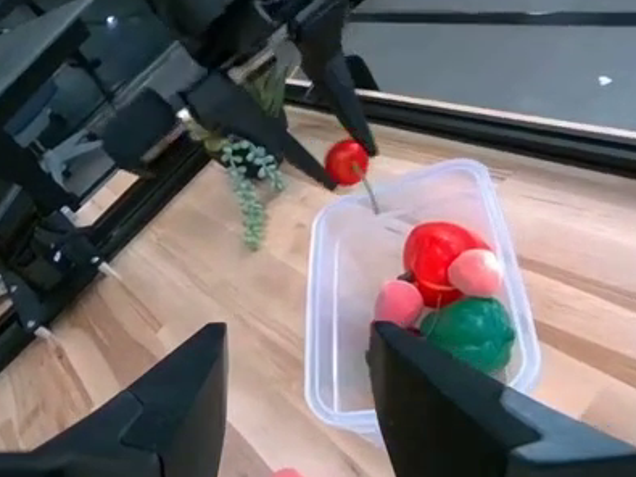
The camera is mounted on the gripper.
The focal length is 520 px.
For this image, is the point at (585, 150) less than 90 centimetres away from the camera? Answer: Yes.
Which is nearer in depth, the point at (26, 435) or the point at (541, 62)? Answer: The point at (26, 435).
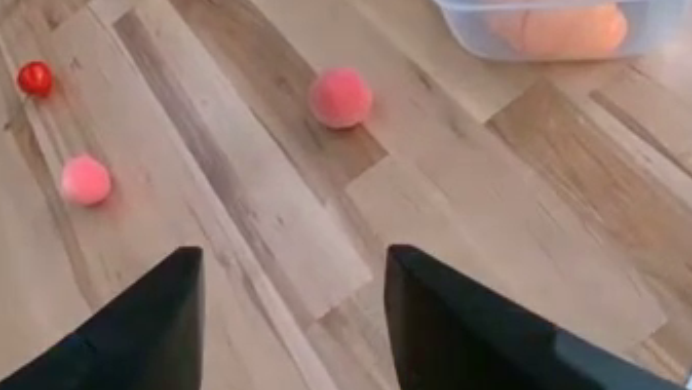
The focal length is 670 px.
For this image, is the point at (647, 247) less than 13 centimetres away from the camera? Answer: No.
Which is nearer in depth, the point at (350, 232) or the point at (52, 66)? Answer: The point at (350, 232).
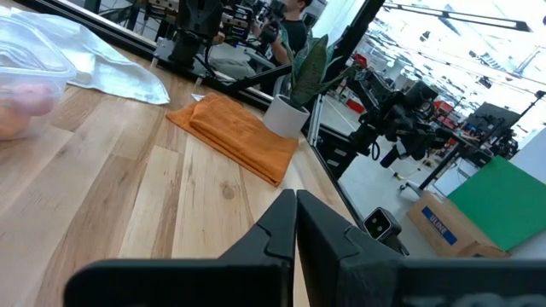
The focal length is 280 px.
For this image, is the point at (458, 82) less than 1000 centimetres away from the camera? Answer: Yes.
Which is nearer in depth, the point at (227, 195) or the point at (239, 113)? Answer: The point at (227, 195).
